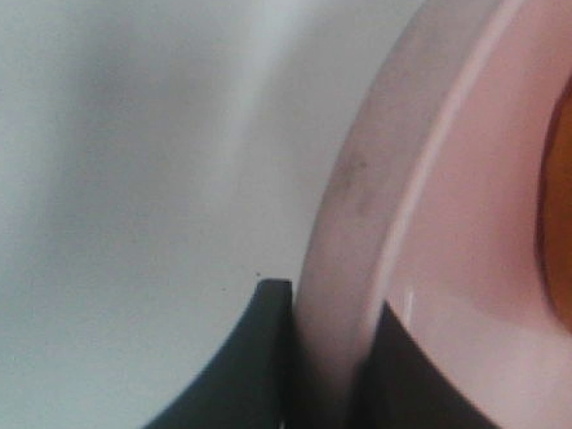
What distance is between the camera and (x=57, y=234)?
0.177 metres

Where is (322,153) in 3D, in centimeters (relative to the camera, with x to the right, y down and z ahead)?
(1.2, -2.0, 20.8)

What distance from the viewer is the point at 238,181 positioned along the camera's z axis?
19.6cm

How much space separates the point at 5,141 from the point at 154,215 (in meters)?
0.043

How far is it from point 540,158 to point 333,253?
0.249ft

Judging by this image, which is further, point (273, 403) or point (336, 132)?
point (336, 132)

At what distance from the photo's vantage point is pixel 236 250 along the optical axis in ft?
0.656

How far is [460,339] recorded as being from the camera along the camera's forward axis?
141mm

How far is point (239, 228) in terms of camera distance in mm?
199

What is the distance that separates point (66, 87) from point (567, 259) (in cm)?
13.0

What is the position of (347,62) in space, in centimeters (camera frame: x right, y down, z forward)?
(2.0, -4.9, 20.6)

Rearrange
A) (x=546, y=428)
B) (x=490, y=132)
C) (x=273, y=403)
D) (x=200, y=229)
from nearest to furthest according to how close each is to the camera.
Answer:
(x=273, y=403) < (x=490, y=132) < (x=546, y=428) < (x=200, y=229)

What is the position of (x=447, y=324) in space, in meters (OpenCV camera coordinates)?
(0.034, 0.023, 0.138)

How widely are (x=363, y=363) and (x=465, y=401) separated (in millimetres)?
15

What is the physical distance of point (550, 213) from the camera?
5.60 inches

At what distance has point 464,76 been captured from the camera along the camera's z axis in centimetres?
8.1

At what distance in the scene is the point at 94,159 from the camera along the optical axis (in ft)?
0.584

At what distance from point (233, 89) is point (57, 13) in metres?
0.051

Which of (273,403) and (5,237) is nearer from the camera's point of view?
(273,403)

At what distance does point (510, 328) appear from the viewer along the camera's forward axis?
149 mm

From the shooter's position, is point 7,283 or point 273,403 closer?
point 273,403

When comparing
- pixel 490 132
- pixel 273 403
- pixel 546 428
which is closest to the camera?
pixel 273 403

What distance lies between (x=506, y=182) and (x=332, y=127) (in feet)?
0.259
